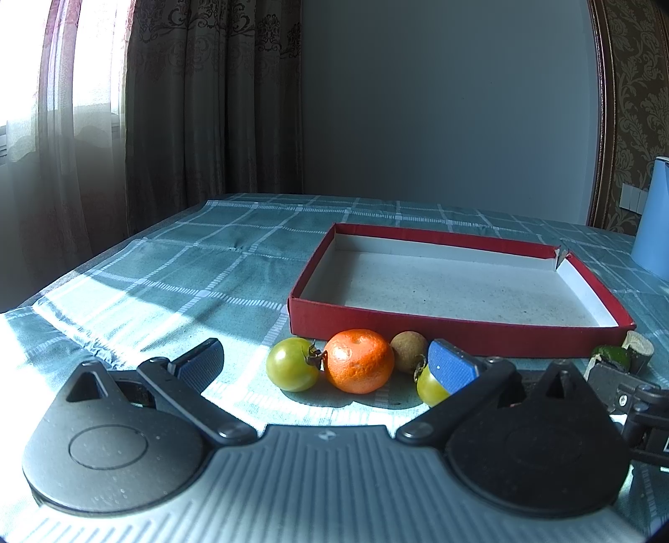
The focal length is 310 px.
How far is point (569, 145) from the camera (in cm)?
82.8
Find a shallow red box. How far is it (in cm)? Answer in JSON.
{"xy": [498, 296], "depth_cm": 28.6}
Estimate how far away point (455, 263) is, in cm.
35.3
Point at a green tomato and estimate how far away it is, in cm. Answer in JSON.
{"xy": [289, 370], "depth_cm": 17.2}
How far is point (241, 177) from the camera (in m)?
1.006
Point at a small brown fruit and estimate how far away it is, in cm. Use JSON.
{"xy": [409, 346], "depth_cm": 18.9}
